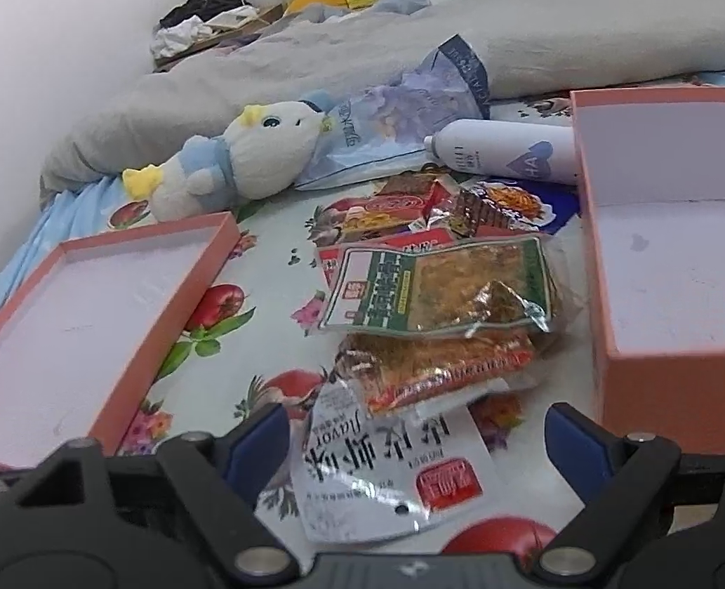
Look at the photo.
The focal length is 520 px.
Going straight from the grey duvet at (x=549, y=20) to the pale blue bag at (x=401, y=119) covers 0.327m.
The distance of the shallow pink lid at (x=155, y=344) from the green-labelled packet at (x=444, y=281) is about 0.256m.
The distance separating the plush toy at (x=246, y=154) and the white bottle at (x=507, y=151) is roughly 0.289m.
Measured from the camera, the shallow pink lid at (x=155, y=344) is 0.431m away.
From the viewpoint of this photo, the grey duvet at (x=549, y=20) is 0.679m away.
